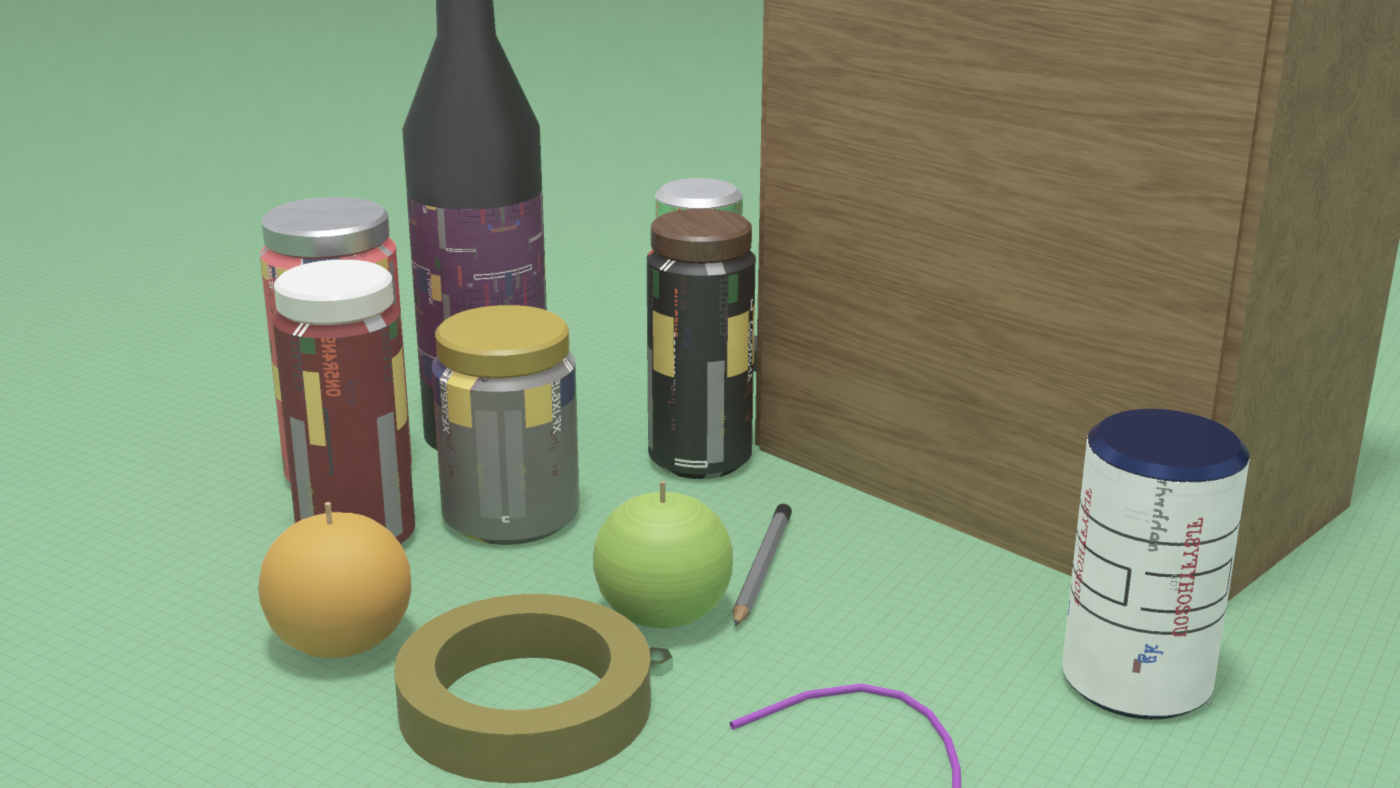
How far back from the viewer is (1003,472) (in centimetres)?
82.2

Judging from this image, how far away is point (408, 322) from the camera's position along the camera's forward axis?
3.720ft

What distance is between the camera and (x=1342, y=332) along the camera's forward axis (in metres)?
0.799

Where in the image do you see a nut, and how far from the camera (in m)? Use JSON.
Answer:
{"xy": [660, 661], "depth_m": 0.725}

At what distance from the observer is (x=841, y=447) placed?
0.897m

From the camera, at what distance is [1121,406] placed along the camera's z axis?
761mm

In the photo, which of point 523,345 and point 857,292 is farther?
point 857,292

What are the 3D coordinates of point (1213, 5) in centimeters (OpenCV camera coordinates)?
(21.5, -16.2, 67.2)

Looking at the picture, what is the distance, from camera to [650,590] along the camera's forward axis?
2.400 feet

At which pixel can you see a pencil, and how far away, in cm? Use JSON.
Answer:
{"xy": [761, 563], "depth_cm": 80.5}

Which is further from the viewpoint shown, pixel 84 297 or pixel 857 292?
pixel 84 297

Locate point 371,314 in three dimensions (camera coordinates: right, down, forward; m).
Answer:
(-0.158, -0.038, 0.773)

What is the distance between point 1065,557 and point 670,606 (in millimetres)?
212

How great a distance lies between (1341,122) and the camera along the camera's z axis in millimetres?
724

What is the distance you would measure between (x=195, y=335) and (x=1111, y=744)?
70.1cm

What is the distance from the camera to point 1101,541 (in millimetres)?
676

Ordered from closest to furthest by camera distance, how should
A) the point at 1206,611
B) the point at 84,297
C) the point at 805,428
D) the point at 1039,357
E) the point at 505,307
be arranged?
1. the point at 1206,611
2. the point at 1039,357
3. the point at 505,307
4. the point at 805,428
5. the point at 84,297

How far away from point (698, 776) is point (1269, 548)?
334mm

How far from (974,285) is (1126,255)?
3.47 inches
